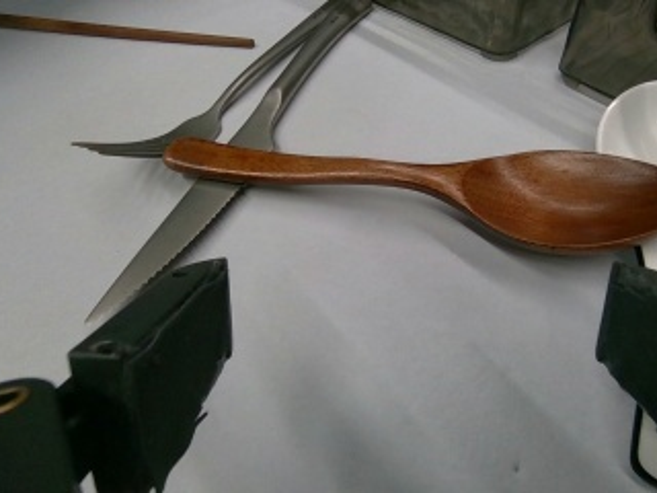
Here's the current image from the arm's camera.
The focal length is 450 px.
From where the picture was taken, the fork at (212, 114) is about 21.8 cm away.
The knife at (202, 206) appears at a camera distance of 17.2 cm.
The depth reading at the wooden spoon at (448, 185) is 14.4 cm.
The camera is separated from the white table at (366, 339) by 13.3 cm.
